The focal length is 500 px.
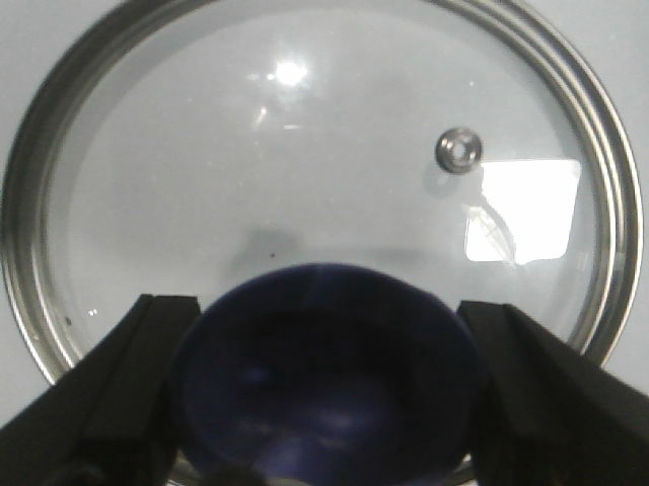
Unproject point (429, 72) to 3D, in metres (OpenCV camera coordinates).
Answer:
(0.027, -0.039, 0.130)

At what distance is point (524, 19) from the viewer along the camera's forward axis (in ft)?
0.404

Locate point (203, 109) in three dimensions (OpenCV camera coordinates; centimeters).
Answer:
(-3.2, -2.9, 13.2)

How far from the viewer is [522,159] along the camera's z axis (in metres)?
0.139

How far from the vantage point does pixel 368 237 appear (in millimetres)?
146

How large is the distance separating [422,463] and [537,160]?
9.1 cm

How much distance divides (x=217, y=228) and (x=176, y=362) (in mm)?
66

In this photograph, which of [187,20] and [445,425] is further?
[187,20]

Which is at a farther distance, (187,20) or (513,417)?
(187,20)

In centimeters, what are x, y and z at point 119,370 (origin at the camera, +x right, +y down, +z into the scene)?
(-3.4, 2.4, 8.2)

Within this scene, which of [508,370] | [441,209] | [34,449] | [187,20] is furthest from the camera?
[441,209]

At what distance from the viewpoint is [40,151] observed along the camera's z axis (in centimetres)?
13.3

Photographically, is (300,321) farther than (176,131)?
No

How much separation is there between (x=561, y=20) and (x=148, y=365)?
0.403ft

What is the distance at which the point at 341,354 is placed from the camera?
8.2 centimetres

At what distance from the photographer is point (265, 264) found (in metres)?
0.148

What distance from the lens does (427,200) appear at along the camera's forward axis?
0.468ft

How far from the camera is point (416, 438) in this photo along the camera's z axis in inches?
3.26

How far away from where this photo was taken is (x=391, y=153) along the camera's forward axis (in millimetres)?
137

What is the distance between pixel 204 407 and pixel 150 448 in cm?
1.0

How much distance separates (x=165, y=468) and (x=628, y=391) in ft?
0.238

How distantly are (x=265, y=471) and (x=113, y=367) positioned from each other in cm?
3.0

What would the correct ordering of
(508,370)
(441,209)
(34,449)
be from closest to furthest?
(34,449) < (508,370) < (441,209)
